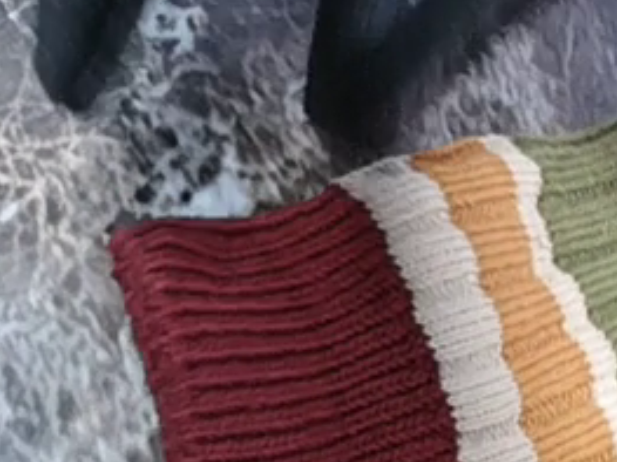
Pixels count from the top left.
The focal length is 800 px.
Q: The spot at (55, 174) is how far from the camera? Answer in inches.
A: 4.9 inches
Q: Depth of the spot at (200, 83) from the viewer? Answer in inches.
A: 5.4 inches
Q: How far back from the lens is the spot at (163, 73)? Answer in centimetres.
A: 13.8 centimetres
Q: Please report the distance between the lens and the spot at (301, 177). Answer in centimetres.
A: 13.4 centimetres
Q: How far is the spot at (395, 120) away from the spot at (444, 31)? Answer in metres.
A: 0.015 metres
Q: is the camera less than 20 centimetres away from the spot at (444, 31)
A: yes
